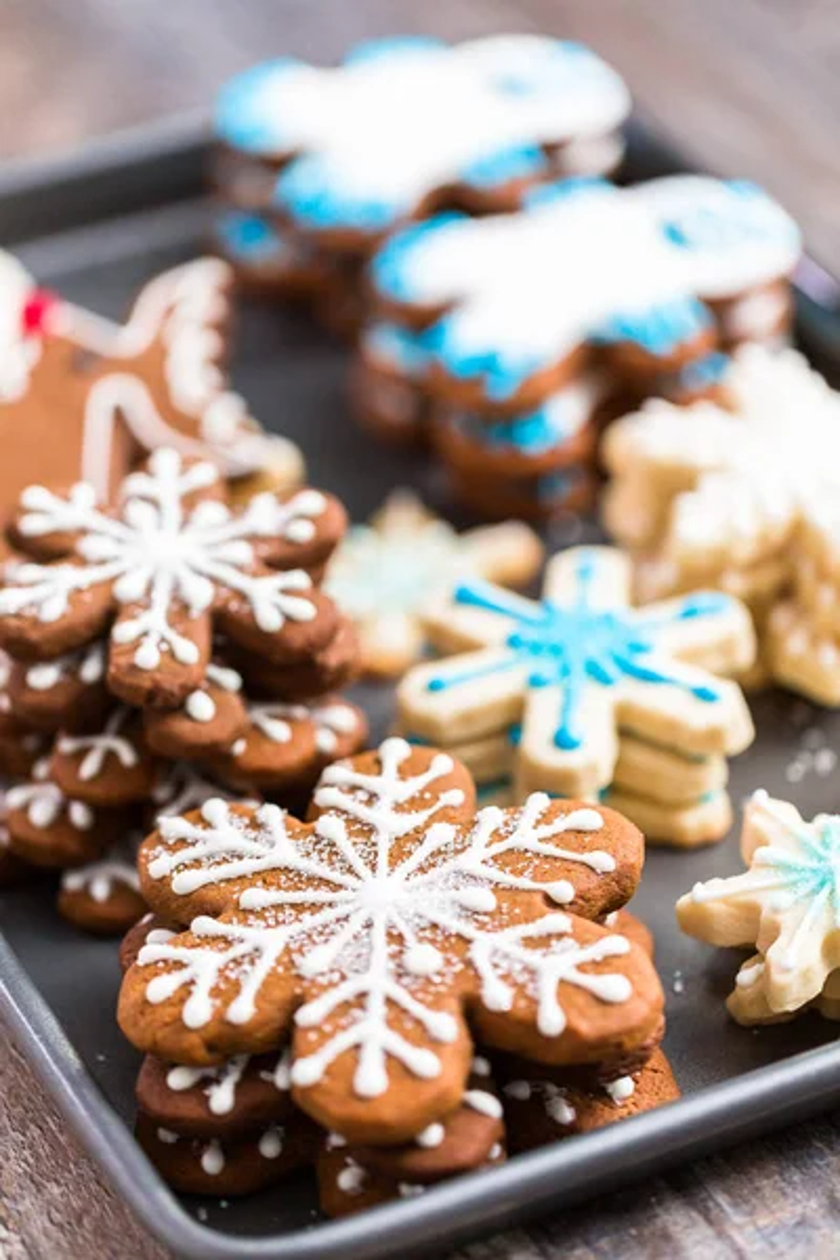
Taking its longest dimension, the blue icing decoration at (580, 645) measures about 2 inches.
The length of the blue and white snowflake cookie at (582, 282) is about 3 inches.
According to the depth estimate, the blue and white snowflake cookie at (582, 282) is 26 inches from the camera.
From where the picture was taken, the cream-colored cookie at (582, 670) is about 23 inches away.
